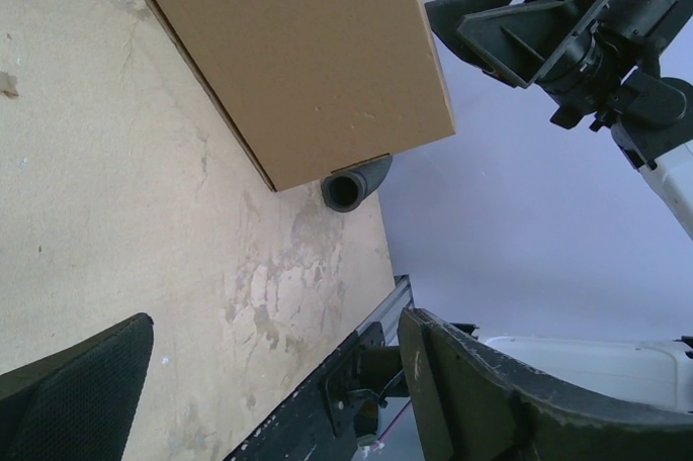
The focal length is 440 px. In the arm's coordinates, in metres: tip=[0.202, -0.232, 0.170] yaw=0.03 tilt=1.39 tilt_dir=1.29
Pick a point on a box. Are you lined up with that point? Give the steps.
Box: at (318, 69)
Where the gripper would land, going straight down: (23, 346)
Error right in the image: about 0.128 m
Error up in the image: about 0.235 m
Image right, in the arm's axes = (cos(yaw), sin(yaw)) = (cos(0.03), sin(0.03)) = (1.000, 0.030)
Image up, in the arm's axes = (-sin(yaw), cos(yaw)) = (-0.030, 1.000)
Move = error right * image right + error up * image up = 0.128 * (1.000, 0.030) + 0.235 * (-0.030, 1.000) = (0.121, 0.239) m
Goal = tip + move = (0.202, -0.232) + (0.121, 0.239) = (0.323, 0.007) m
Length of the move = sqrt(0.121^2 + 0.239^2) = 0.268 m
Lined up (within 0.02 m)? 0.268 >= 0.02, so no
